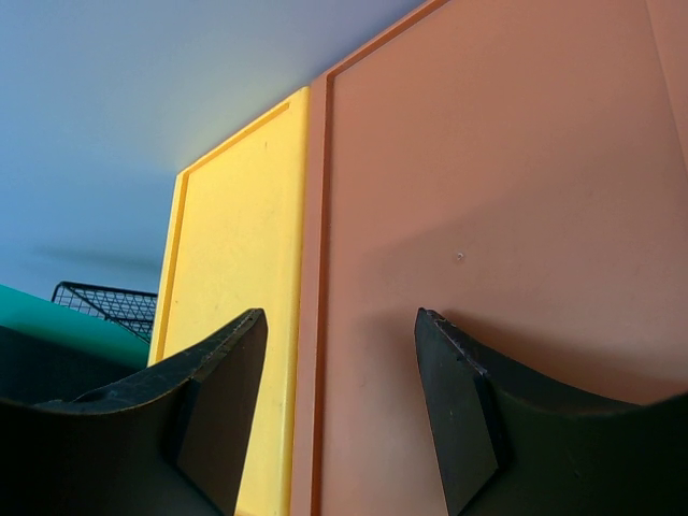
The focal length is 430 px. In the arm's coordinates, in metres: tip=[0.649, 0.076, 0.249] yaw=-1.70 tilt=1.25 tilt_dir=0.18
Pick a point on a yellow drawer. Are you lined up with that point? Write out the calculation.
Yellow drawer: at (232, 253)
Spot straight below the gripper: (402, 324)
Error right in the picture ≈ -0.126 m
Error up in the picture ≈ 0.055 m
Picture right, in the arm's axes = (cos(yaw), sin(yaw)) = (cos(-1.70), sin(-1.70)) = (-0.129, -0.992)
Picture up, in the arm's axes = (-sin(yaw), cos(yaw)) = (0.992, -0.129)
Move = error right × picture right + error up × picture up = -0.126 × (-0.129, -0.992) + 0.055 × (0.992, -0.129) = (0.071, 0.118) m
Goal = tip + move = (0.649, 0.076) + (0.071, 0.118) = (0.720, 0.194) m
Distance to move = √(0.071² + 0.118²) = 0.138 m
Lined up (within 0.02 m)? 0.138 ≥ 0.02, so no
